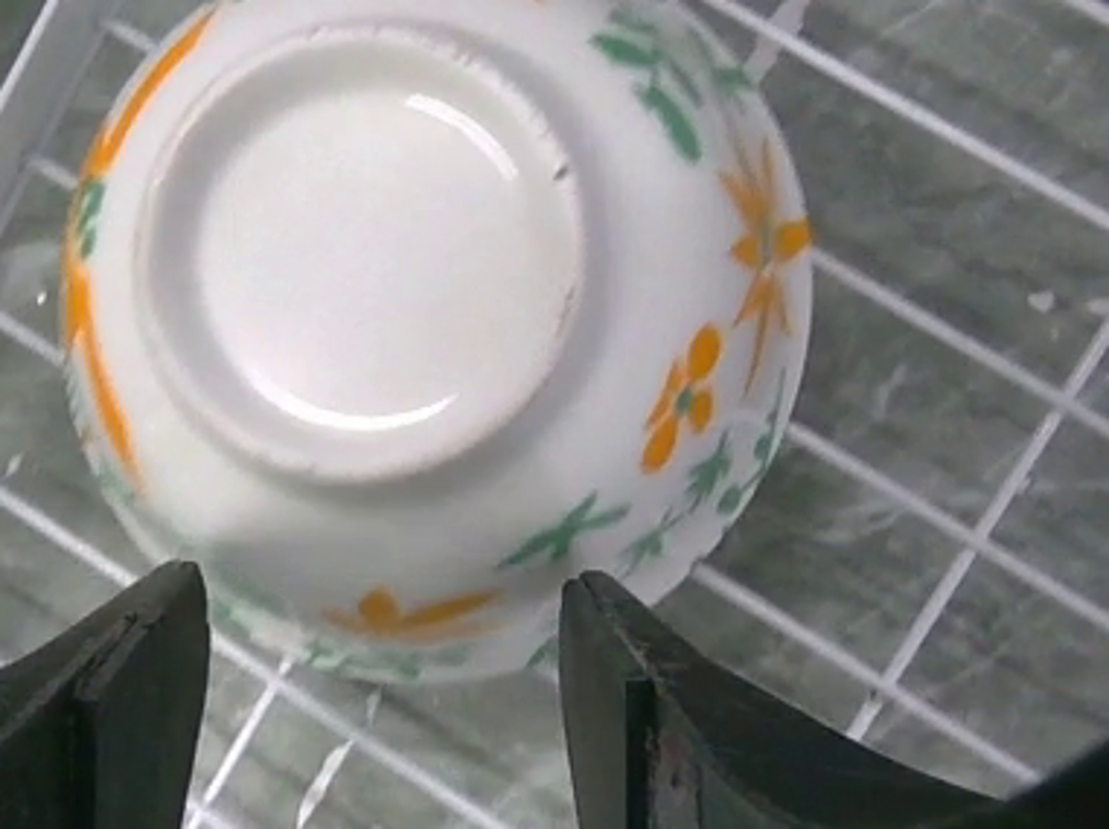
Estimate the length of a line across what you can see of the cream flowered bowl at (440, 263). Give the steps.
Real size ≈ 10.3 cm
Opposite edges: (64, 330), (808, 275)
Apparent size = √((808 − 64)² + (330 − 275)²) = 746 px
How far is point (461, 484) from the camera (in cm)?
13.7
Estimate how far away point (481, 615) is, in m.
0.15
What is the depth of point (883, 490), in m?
0.22
